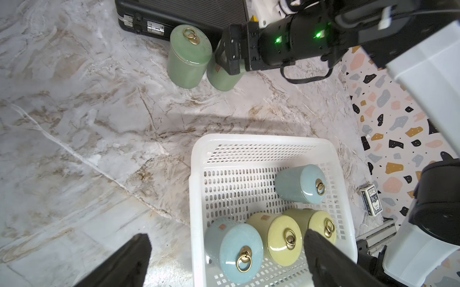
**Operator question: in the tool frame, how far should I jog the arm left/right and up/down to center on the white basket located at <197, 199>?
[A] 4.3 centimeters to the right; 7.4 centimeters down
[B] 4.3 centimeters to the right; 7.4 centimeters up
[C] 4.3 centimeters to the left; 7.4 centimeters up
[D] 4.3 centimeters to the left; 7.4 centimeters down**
D

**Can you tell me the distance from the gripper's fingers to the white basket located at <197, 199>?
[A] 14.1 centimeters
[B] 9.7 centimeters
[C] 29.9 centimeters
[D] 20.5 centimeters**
A

